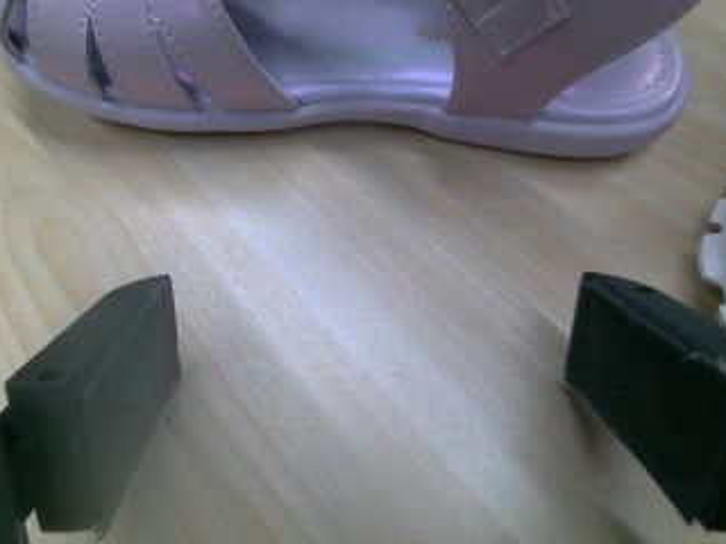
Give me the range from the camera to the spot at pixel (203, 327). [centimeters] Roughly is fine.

Depth: 10 cm.

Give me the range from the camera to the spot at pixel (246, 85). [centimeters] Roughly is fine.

Depth: 11 cm.

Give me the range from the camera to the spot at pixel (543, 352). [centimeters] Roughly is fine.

Depth: 10 cm.

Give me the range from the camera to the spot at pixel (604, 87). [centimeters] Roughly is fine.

Depth: 13 cm.

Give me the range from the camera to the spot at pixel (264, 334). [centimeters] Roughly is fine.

Depth: 10 cm.

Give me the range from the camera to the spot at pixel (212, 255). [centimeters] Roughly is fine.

Depth: 11 cm.

